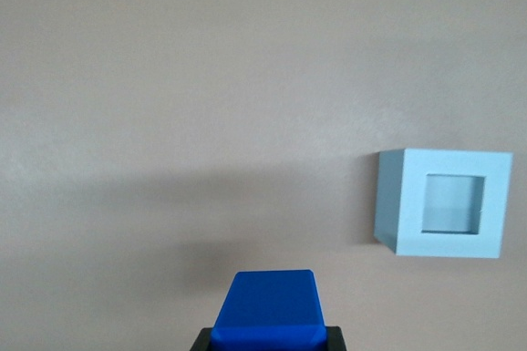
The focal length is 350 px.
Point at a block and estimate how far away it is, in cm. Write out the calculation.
Location: (440, 198)
Opposite edges: (440, 256), (444, 151)
Size in the image = sqrt((444 - 440)^2 + (256 - 151)^2) = 105 px
Physical size ≈ 9.0 cm
Distance from the camera = focal length * physical size / size in the image = 350 * 9.0 / 105 = 30.0 cm
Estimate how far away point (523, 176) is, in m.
0.373
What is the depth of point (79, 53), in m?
0.342
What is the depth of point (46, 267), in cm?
37.2
